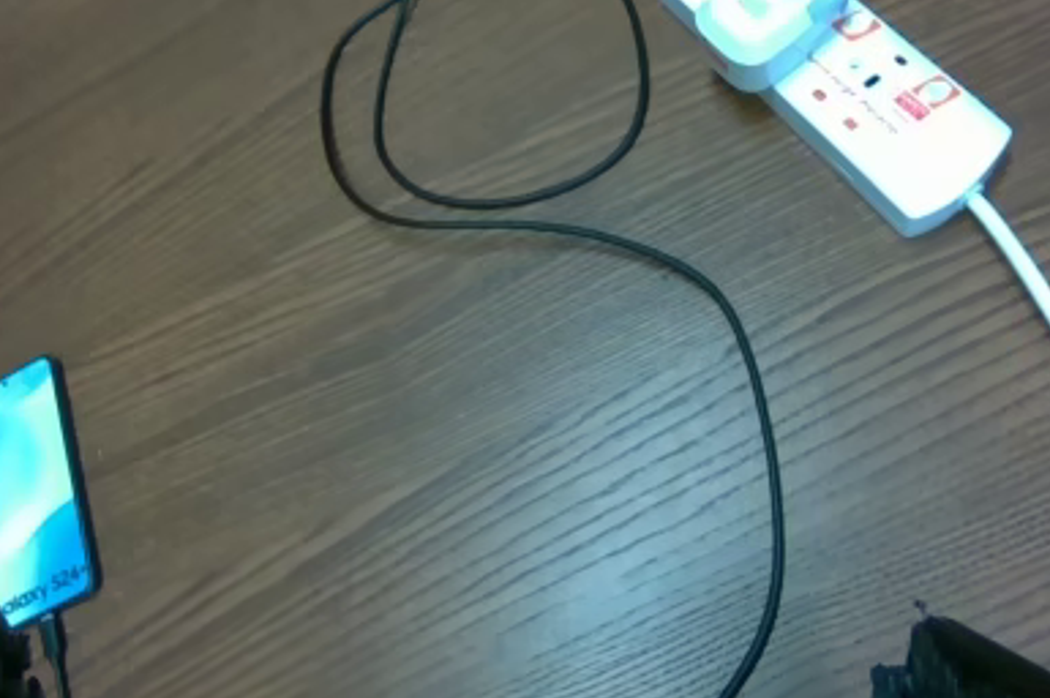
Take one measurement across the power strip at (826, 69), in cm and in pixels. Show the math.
Real size ≈ 6.7 cm
Endpoints: (782, 117), (875, 17)
Apparent size = sqrt((875 - 782)^2 + (117 - 17)^2) = 137 px
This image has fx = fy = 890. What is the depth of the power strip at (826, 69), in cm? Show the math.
Depth = focal length * real size / apparent size = 890 * 6.7 / 137 = 43.5 cm
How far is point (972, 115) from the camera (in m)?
0.409
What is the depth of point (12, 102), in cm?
66.0
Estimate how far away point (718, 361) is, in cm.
43.5
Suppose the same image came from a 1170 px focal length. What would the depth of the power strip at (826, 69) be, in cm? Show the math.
Depth = focal length * real size / apparent size = 1170 * 6.7 / 137 = 57.2 cm
